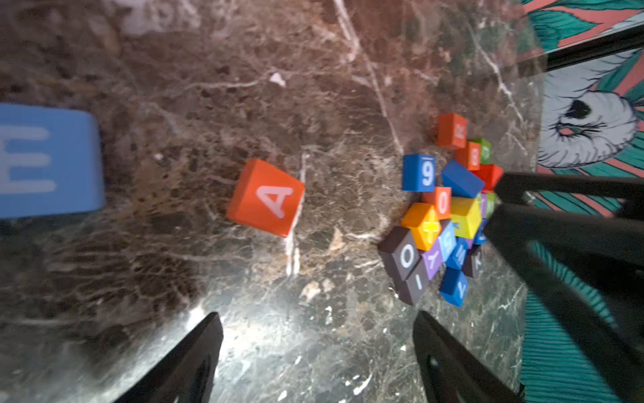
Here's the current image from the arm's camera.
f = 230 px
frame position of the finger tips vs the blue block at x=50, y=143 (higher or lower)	lower
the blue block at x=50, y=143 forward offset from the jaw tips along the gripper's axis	0.5 centimeters
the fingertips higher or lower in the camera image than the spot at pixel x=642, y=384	higher
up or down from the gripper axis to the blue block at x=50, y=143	up
